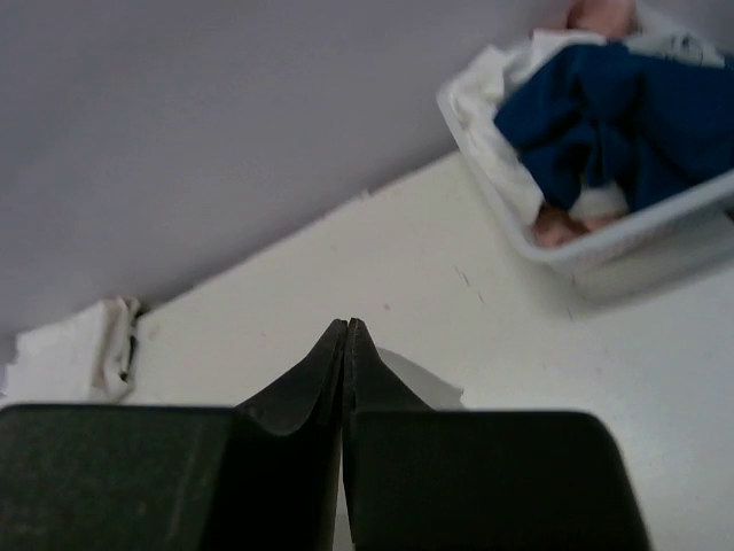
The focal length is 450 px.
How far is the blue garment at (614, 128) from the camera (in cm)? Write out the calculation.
True size: about 13.1 cm
Endpoints: (614, 43), (614, 179)
Size in pixels = 179 - 43 = 136 px
Distance from the camera = focal length * true size / size in pixels = 450 * 13.1 / 136 = 43.3 cm
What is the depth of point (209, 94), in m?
0.59
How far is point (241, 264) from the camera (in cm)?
80.5
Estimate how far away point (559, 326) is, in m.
0.49
